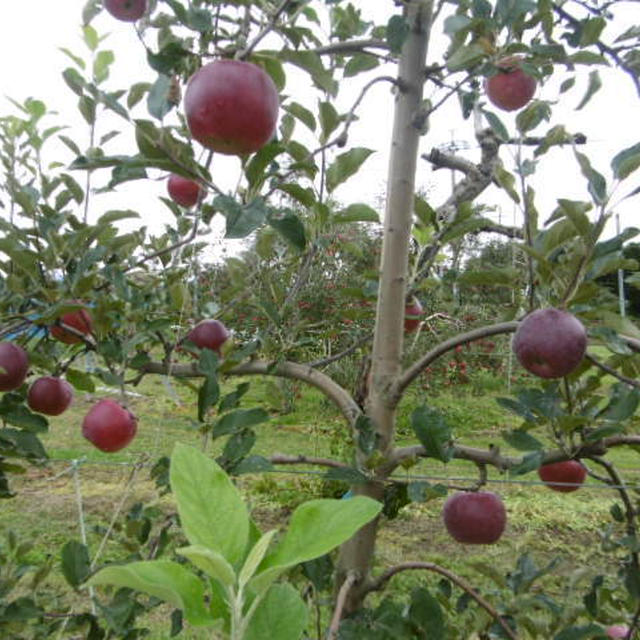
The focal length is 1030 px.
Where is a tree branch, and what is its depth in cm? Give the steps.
Location: (271, 370)
Endpoints: (141, 366), (355, 402)
Apparent size = √((355 - 141)² + (402 - 366)²) = 217 px
True size ≈ 25.4 cm
Distance = focal length × true size / apparent size = 1030 × 25.4 / 217 = 120.6 cm
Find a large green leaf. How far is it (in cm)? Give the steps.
Location: (315, 534)
Endpoints: (249, 583), (370, 498)
Apparent size = √((370 - 249)² + (583 - 498)²) = 148 px
True size ≈ 9.0 cm
Distance = focal length × true size / apparent size = 1030 × 9.0 / 148 = 62.6 cm
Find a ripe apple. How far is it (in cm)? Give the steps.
Location: (231, 106)
Endpoints: (197, 71), (266, 143)
Apparent size = √((266 - 197)² + (143 - 71)²) = 100 px
True size ≈ 8.8 cm
Distance = focal length × true size / apparent size = 1030 × 8.8 / 100 = 90.6 cm
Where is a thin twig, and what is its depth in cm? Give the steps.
Location: (451, 578)
Endpoints: (389, 568), (517, 636)
Apparent size = √((517 - 389)² + (636 - 568)²) = 145 px
True size ≈ 16.4 cm
Distance = focal length × true size / apparent size = 1030 × 16.4 / 145 = 116.5 cm
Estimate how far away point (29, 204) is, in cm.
116.9
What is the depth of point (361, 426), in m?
1.143
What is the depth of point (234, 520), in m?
0.638
